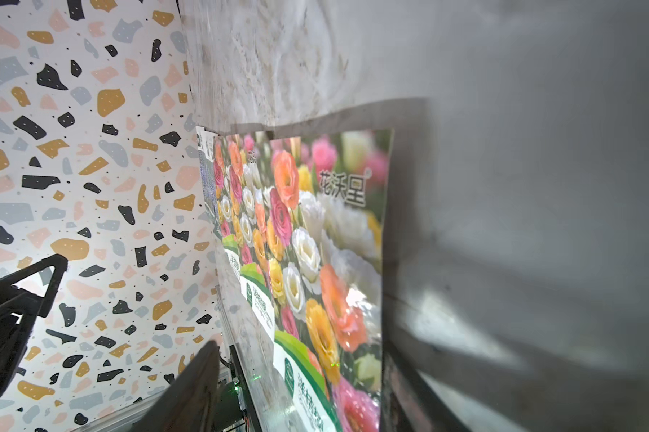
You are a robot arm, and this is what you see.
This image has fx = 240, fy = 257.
Is the gripper's aim off the multicoloured flower seed packet at [301, 194] by no more than 0.02 meters? no
Project the fingertip-to-multicoloured flower seed packet at [301, 194] vector onto the approach axis: how long is it? Roughly 0.048 meters.
